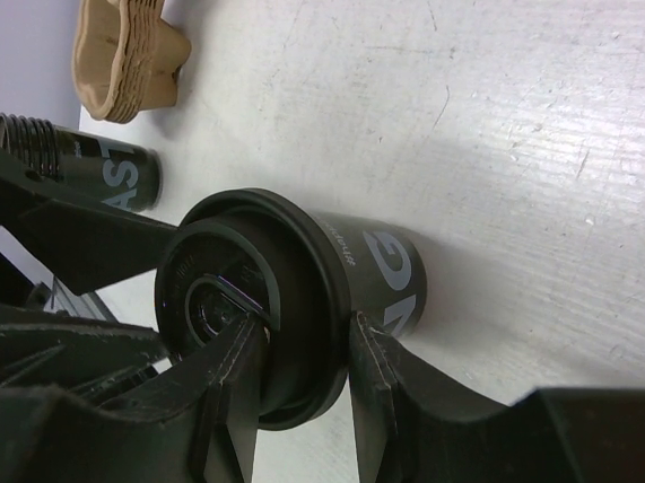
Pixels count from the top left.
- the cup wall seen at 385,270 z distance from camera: 6.9 inches
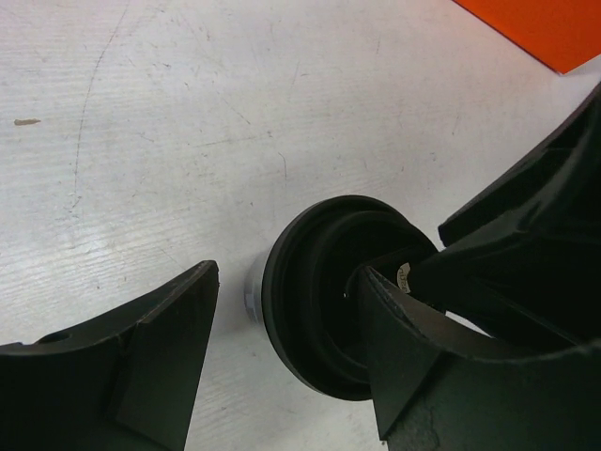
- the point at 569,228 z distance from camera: 3.5 inches
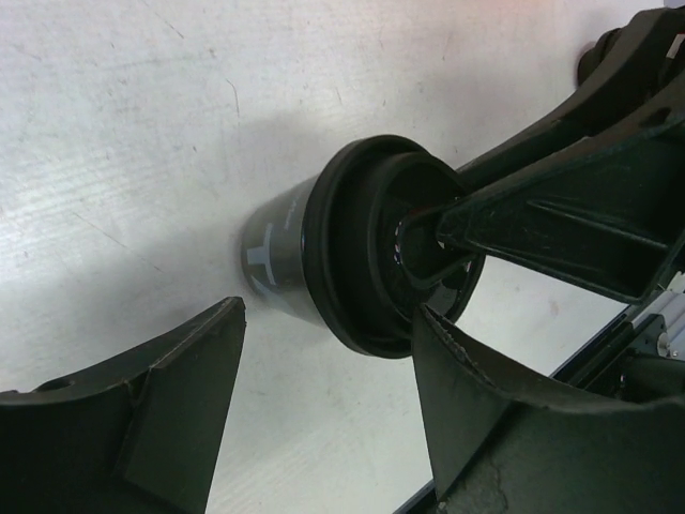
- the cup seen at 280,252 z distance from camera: 6.5 inches
